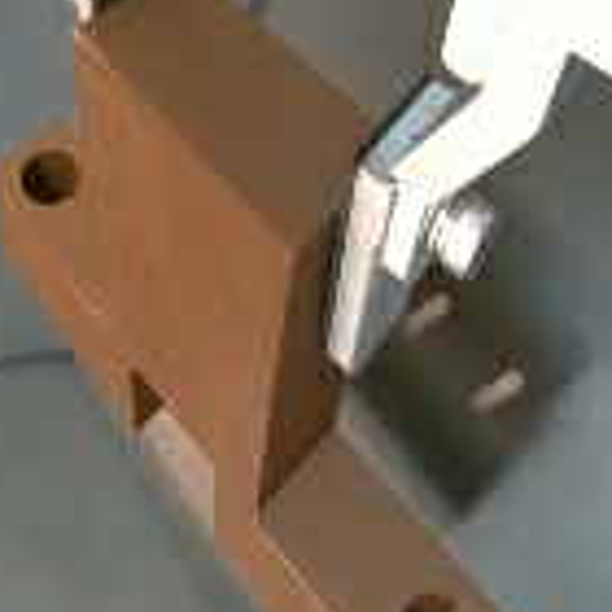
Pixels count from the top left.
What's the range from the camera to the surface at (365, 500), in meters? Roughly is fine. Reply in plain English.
Along the camera's viewing axis, the surface at (365, 500) is 0.17m out.
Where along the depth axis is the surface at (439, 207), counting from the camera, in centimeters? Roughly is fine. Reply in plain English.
The estimated depth of the surface at (439, 207) from the camera is 10cm.
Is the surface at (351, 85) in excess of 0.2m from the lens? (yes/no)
yes
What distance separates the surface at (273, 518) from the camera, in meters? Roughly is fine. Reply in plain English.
The surface at (273, 518) sits 0.16m from the camera.
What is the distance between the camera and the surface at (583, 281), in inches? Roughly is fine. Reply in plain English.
Looking through the camera, the surface at (583, 281) is about 15in away.
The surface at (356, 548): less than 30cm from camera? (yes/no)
yes
